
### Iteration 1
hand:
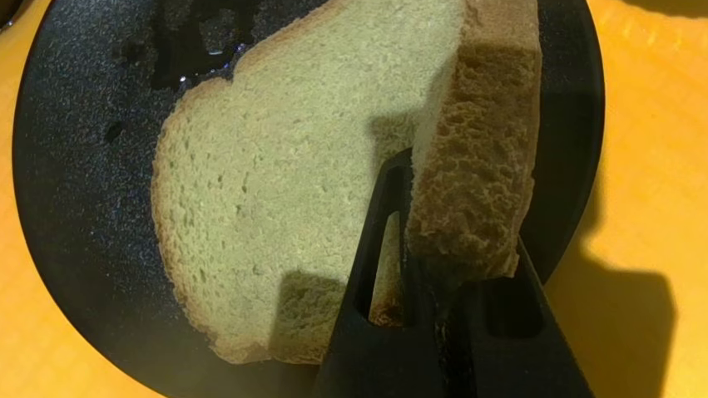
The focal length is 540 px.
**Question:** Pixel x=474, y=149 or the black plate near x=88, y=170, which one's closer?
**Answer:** Pixel x=474, y=149 is closest.

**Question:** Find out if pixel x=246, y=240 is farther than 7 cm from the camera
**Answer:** yes

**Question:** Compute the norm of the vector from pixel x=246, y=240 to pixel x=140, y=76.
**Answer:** Close to 8.6 cm.

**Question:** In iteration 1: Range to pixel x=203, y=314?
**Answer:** About 17.2 cm.

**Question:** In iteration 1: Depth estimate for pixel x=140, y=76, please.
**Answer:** About 20.3 cm from the camera.


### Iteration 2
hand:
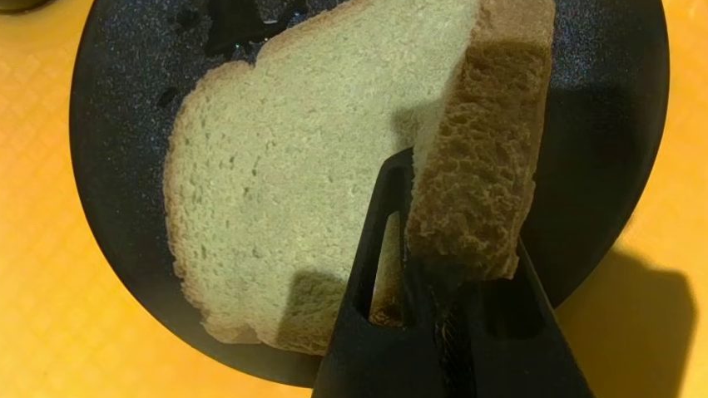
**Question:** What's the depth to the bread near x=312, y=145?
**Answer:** Looks like 15.1 cm.

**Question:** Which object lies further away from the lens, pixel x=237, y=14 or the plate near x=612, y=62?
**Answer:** Pixel x=237, y=14, I'd say.

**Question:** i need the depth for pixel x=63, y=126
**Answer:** Roughly 22.4 cm from the viewpoint.

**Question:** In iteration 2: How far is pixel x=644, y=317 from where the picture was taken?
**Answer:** Depth: 16.1 cm.


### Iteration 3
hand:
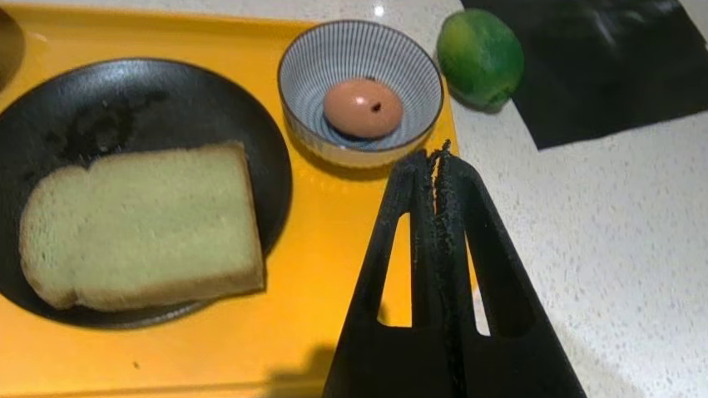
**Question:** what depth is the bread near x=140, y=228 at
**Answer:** Depth: 32.9 cm.

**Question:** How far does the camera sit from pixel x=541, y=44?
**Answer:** Depth: 50.2 cm.


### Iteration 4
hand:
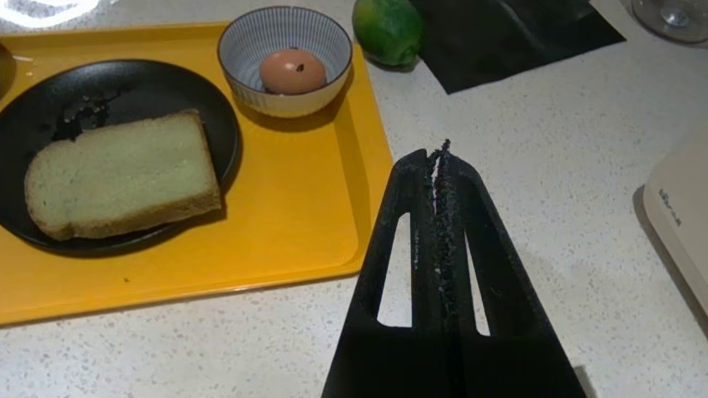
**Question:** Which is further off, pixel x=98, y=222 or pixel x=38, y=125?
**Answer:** pixel x=38, y=125

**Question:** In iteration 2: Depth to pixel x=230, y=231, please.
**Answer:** Somewhere near 16.3 cm.

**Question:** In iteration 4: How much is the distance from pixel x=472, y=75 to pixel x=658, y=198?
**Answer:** It comes to 22.0 cm.

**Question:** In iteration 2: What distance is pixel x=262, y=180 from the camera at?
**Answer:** I'd estimate 15.8 cm.

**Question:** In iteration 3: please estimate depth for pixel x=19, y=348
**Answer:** Looks like 31.8 cm.

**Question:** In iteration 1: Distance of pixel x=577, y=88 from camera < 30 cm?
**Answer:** yes

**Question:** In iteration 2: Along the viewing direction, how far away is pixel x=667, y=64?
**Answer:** 15.4 cm, roughly.

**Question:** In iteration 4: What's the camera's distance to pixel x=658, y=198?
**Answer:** 42.5 cm or so.

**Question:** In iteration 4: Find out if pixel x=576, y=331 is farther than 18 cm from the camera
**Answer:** yes

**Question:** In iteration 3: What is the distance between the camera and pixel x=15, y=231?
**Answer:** About 33.7 cm from the camera.

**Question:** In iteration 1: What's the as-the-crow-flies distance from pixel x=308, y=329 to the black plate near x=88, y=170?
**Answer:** ~10.6 cm

